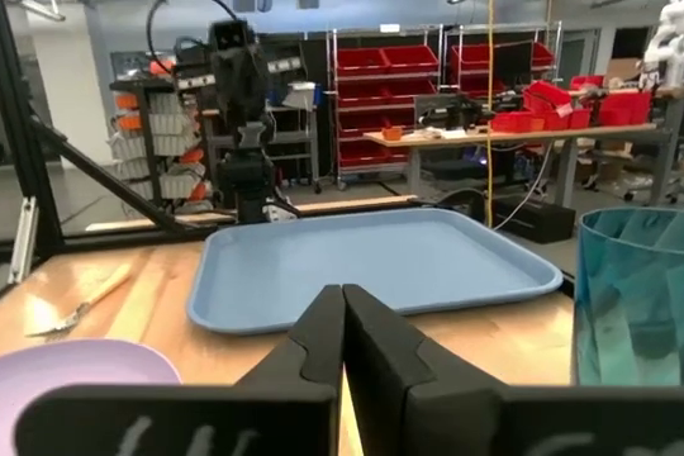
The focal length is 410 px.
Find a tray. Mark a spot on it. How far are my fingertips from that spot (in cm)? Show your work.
Where the fingertips would meet: pixel (338, 299), depth ≈ 10.9 cm
Tray: pixel (431, 261), depth ≈ 56.4 cm
Forward = object depth - fingertip depth = 56.4 - 10.9 = 45.5 cm
Right of the fingertips ≈ 17.3 cm
Down from the fingertips ≈ 2.6 cm
Total distance = sqrt(forward^2 + right^2 + down^2) = sqrt(45.5^2 + 17.3^2 + 2.6^2) = 48.7 cm
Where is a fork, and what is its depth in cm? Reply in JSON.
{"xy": [62, 328], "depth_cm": 46.1}
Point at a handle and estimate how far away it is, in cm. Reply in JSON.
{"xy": [118, 278], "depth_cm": 57.9}
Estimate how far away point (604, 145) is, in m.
3.46
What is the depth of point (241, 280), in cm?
55.1
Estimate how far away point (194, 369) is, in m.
0.38
